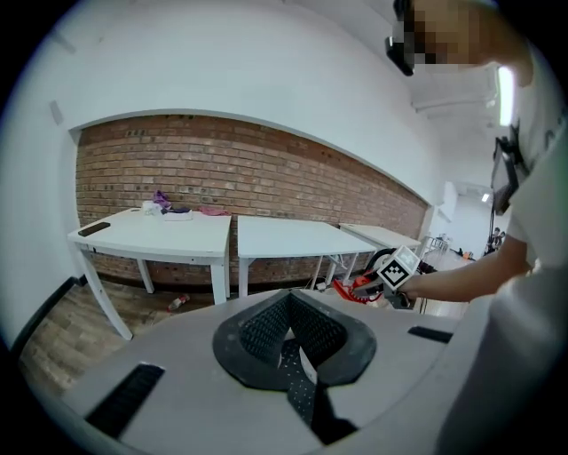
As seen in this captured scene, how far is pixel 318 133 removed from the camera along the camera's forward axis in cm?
85.4

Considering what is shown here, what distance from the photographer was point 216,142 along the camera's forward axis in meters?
0.769

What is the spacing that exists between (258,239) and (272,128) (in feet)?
2.728

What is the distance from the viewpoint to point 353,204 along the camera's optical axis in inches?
52.47

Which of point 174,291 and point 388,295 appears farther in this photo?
point 174,291

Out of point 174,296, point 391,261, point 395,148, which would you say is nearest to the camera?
point 391,261

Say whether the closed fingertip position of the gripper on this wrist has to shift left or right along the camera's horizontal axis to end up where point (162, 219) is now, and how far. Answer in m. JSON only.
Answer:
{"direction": "left", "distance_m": 0.675}

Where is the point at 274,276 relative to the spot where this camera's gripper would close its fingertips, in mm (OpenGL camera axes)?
(-125, -437, -1144)

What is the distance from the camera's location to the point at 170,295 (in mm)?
891

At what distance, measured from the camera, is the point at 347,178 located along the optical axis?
3.969 ft

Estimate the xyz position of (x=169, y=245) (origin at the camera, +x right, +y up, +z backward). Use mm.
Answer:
(-397, -66, -369)

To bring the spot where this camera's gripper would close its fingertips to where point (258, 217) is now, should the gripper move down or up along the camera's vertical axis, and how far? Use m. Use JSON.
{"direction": "up", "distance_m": 0.125}

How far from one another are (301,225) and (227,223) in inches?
20.74

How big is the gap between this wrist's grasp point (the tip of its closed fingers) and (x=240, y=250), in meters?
0.402

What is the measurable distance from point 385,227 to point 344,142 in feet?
4.550

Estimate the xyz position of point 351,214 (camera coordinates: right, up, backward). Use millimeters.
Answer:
(690, 128, -1356)

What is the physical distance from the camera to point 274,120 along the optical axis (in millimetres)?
734

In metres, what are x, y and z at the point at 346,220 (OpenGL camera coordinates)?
(0.638, 0.060, -1.359)

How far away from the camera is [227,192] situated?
0.899 m

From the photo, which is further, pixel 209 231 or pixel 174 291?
pixel 174 291

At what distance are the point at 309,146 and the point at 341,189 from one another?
0.511 meters

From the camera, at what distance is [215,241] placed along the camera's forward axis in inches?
18.76

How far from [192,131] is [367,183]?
1.682 metres

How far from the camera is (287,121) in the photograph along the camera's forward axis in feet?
2.492

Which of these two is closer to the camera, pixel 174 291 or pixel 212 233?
pixel 212 233

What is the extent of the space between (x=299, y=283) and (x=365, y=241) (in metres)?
0.811

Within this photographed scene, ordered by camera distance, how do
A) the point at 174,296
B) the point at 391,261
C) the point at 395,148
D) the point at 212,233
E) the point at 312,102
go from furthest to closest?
the point at 395,148
the point at 174,296
the point at 312,102
the point at 212,233
the point at 391,261
